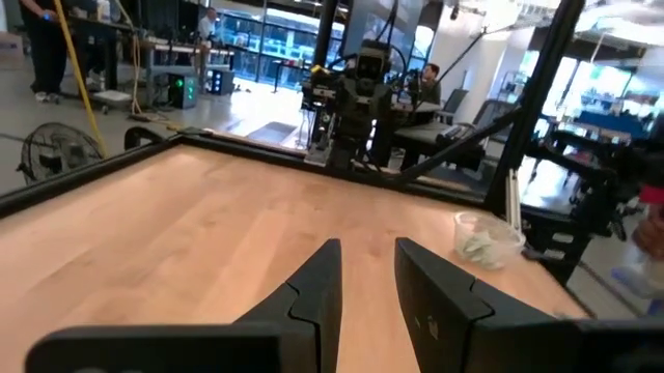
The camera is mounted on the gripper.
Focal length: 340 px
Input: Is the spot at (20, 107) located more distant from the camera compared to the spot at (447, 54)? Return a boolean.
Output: False
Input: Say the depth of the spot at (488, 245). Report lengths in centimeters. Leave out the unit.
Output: 48
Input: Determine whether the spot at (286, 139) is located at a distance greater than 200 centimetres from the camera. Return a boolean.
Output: True
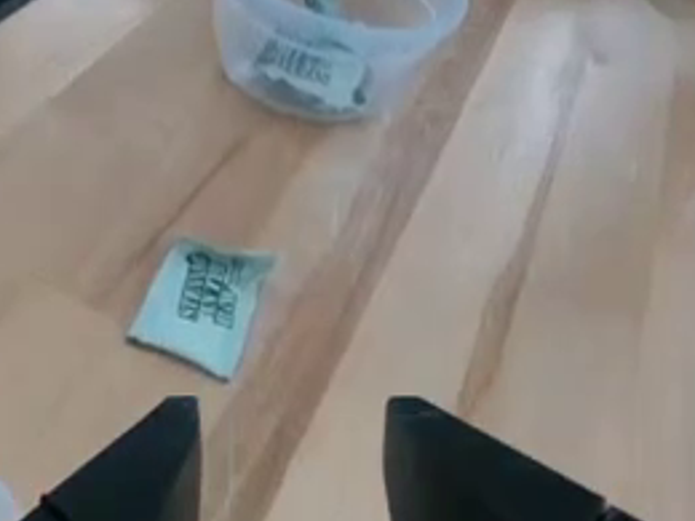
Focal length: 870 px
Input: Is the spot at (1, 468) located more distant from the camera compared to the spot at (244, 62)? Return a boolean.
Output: False
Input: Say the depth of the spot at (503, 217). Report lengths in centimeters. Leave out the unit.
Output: 36
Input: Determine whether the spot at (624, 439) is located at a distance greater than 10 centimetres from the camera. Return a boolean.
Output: True
